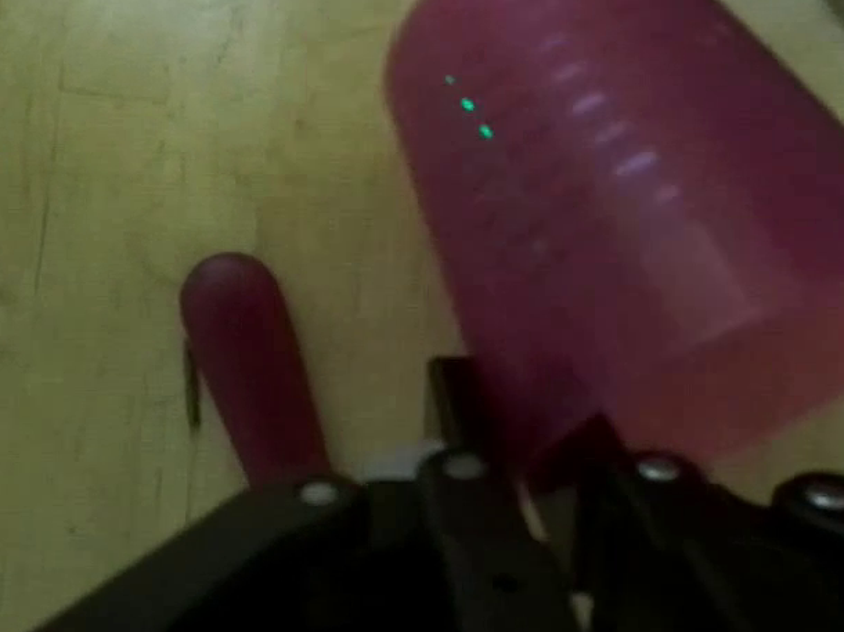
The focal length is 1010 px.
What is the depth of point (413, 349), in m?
0.221
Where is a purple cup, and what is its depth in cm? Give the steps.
Position in the image: (638, 166)
Endpoints: (448, 290), (807, 90)
Size in the image = √((807 − 448)² + (290 − 90)²) = 411 px
Actual size ≈ 6.1 cm
Distance from the camera = focal length × actual size / size in the image = 1010 × 6.1 / 411 = 15.0 cm
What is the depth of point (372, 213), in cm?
22.0
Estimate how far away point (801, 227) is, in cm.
13.5
